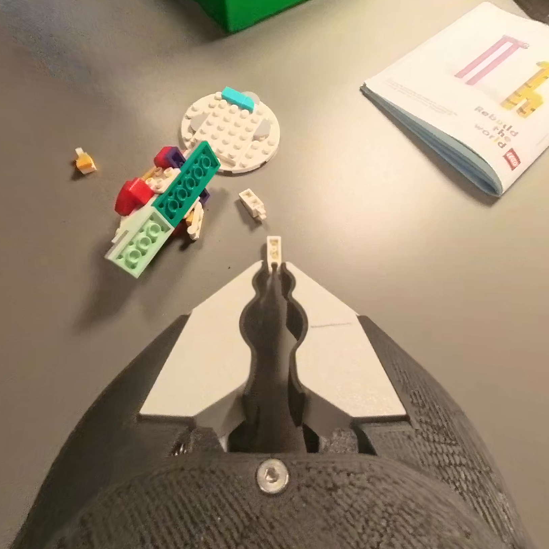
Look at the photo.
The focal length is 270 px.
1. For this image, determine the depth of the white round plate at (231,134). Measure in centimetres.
It's roughly 18 cm from the lens.
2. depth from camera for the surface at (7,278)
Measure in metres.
0.14 m or so.
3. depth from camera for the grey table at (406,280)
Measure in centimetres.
About 16 cm.
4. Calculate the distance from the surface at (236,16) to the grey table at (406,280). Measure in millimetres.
Roughly 225 mm in a straight line.
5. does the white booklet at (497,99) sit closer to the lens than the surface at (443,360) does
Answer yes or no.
no
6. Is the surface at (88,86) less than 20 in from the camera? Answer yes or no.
yes
